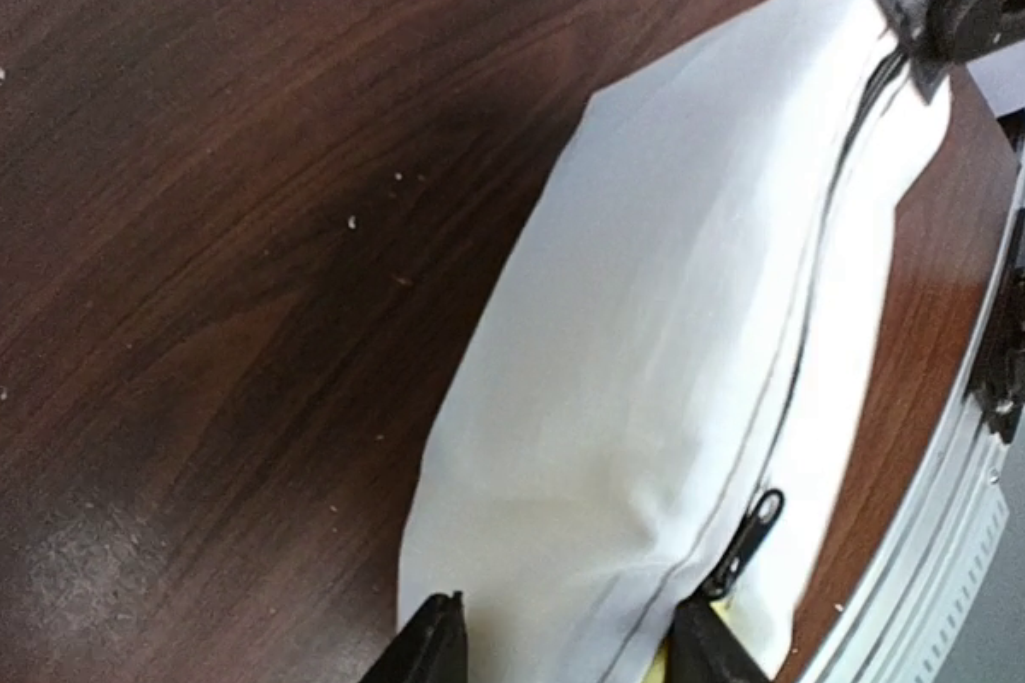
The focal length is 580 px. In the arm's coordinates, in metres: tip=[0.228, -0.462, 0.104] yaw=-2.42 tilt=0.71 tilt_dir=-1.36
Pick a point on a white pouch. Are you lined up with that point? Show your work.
White pouch: pixel (641, 386)
Spot straight below the gripper: (566, 624)
Gap right in the image ~ 0.003 m
Gap up in the image ~ 0.041 m
Image right, in the arm's axes = (cos(yaw), sin(yaw)) = (cos(-2.42), sin(-2.42)) = (-0.751, -0.661)
Image up, in the arm's axes = (-sin(yaw), cos(yaw)) = (0.661, -0.751)
Move = gap right * image right + gap up * image up = 0.003 * (-0.751, -0.661) + 0.041 * (0.661, -0.751) = (0.025, -0.033) m
Target = tip + move = (0.228, -0.462) + (0.025, -0.033) = (0.253, -0.495) m
Length of the move = sqrt(0.025**2 + (-0.033)**2) = 0.041 m
Lined up (within 0.02 m)? 0.041 >= 0.02, so no
